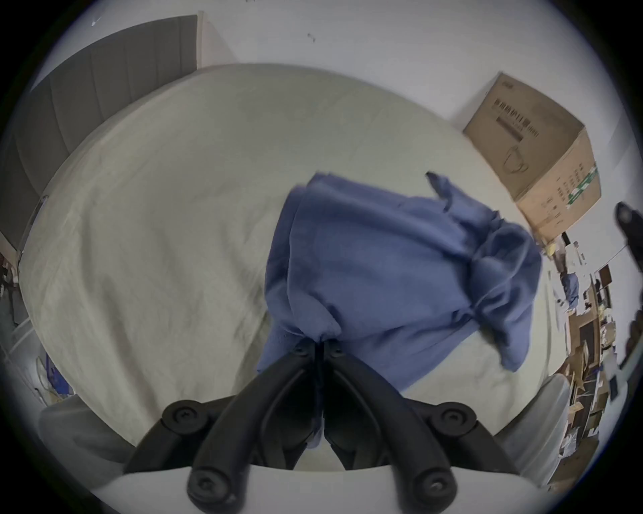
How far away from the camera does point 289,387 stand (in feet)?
0.211

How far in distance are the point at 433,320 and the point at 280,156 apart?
0.783 ft

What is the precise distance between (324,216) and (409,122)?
47.4cm

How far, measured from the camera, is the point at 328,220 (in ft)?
0.527

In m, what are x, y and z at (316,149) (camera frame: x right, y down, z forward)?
(-0.006, -0.142, 0.223)

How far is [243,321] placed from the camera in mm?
122

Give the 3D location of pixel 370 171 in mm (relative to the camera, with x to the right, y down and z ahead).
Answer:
(64, -114, 228)

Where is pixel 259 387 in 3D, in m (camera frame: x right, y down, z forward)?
(-0.024, 0.050, 0.060)

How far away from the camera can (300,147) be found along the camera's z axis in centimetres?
21.8

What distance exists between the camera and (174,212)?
140 mm

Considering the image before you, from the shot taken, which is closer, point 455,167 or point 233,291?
point 233,291

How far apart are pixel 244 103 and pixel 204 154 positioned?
0.186 metres

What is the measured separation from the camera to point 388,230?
167 mm

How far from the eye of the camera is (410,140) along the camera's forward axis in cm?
32.7

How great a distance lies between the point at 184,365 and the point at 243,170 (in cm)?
18.9

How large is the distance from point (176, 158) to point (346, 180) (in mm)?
212

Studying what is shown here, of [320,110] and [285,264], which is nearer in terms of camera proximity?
[285,264]

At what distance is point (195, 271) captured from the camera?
0.126 m

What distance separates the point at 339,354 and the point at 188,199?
0.184 m

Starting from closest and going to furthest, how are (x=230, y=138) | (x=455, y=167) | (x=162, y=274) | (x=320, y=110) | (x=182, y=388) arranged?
(x=182, y=388)
(x=162, y=274)
(x=230, y=138)
(x=320, y=110)
(x=455, y=167)

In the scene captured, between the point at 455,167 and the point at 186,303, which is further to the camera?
the point at 455,167

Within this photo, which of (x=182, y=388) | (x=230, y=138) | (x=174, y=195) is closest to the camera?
(x=182, y=388)

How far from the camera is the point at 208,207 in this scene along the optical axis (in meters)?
0.151
